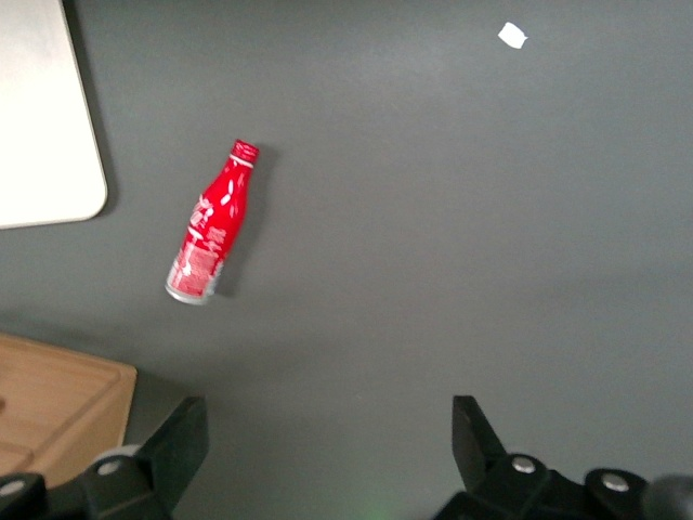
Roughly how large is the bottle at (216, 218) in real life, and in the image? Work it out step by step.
Actual size ≈ 19.1 cm
Endpoints: (185, 302), (245, 143)
Size in pixels = √((245 - 185)² + (302 - 143)²) = 170 px
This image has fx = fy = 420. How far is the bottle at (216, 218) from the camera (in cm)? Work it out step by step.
Depth = focal length · actual size / size in pixels = 420 · 19.1 / 170 = 47.2 cm
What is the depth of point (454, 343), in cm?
54.2
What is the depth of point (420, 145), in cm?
48.4
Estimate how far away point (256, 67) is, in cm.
45.6
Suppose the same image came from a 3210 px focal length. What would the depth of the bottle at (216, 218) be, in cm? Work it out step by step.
Depth = focal length · actual size / size in pixels = 3210 · 19.1 / 170 = 360.7 cm
